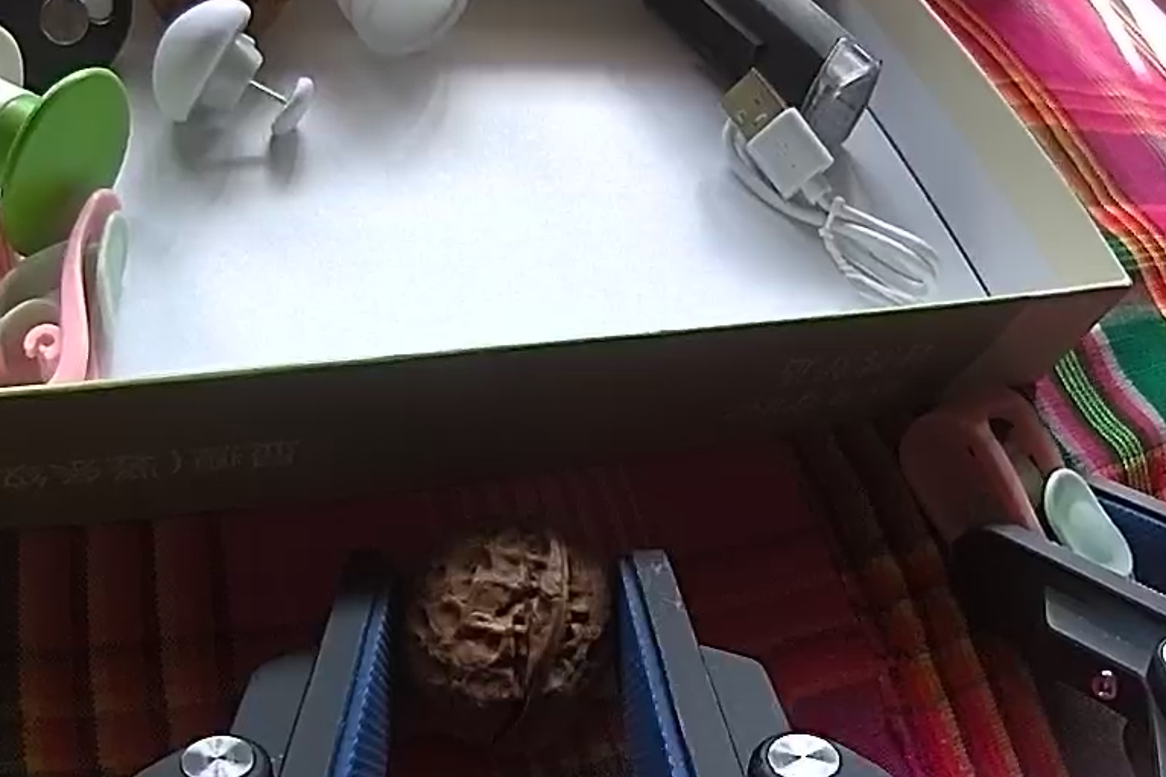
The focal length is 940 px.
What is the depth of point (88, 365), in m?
0.12
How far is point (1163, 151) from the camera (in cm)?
27.8
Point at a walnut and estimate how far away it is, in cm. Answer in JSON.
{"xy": [506, 622], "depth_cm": 10.6}
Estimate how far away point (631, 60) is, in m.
0.22
